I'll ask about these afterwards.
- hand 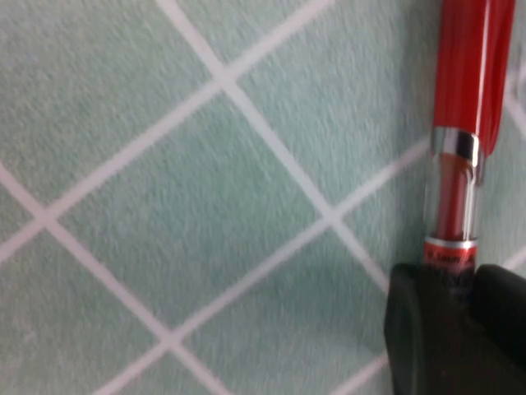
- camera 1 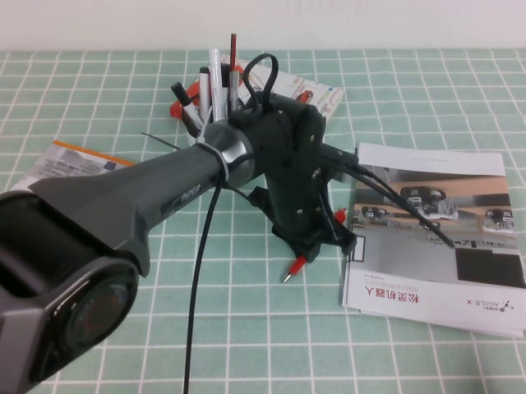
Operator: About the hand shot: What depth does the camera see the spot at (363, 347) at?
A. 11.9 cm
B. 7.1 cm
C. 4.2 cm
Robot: A
